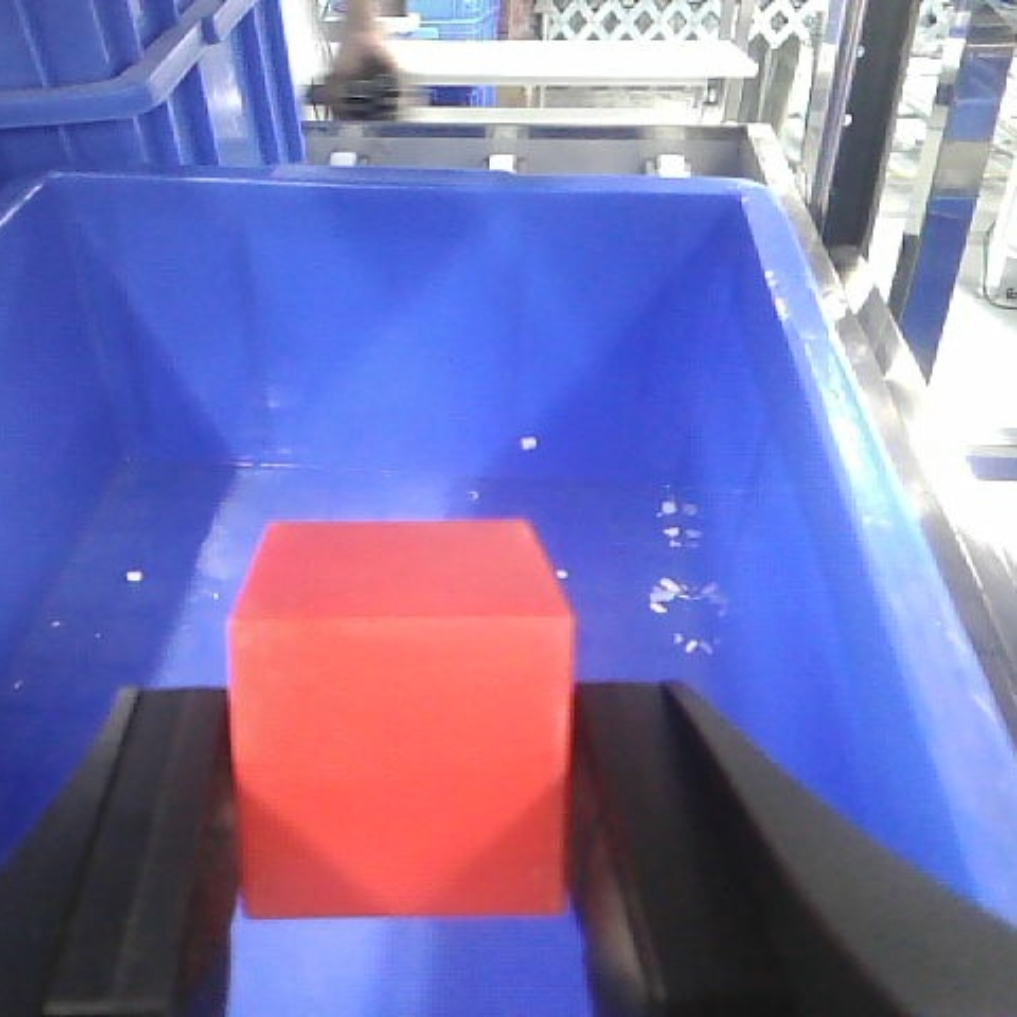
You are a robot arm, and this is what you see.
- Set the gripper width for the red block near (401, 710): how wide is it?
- 0.03 m
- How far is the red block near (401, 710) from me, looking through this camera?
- 0.10 m
